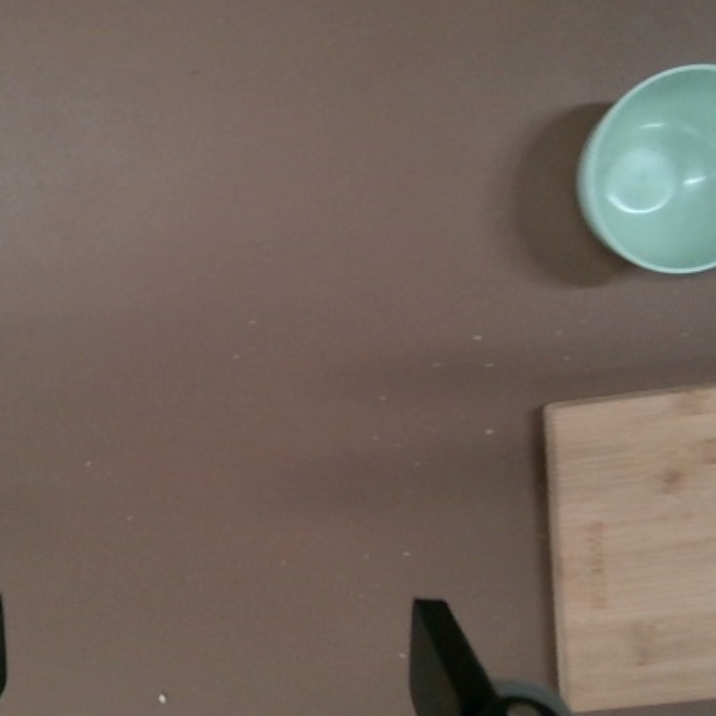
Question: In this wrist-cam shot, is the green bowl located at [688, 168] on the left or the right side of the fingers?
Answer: right

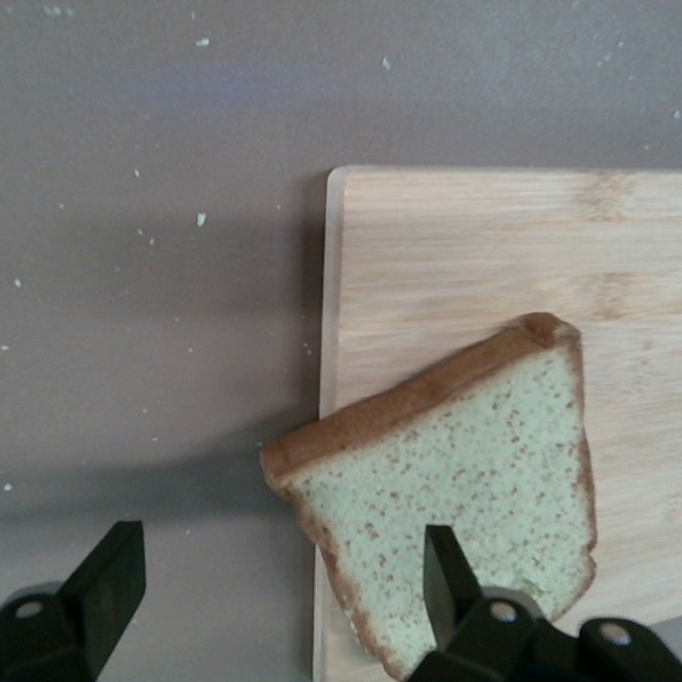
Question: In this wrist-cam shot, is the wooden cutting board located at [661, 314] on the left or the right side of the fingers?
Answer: right

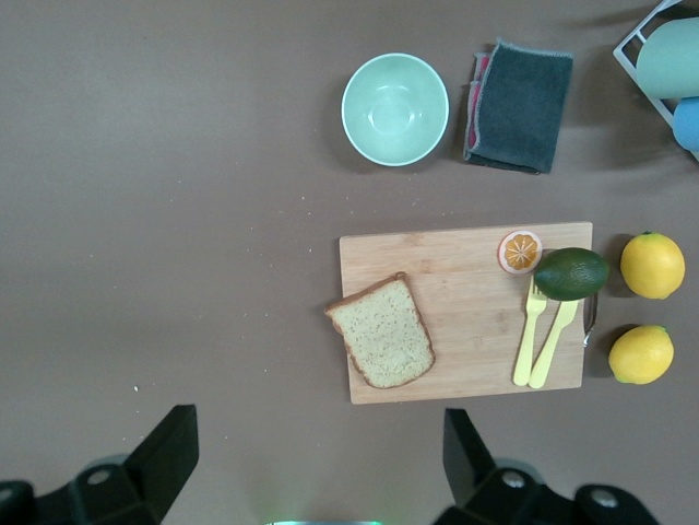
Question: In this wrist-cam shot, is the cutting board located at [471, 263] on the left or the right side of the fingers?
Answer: right

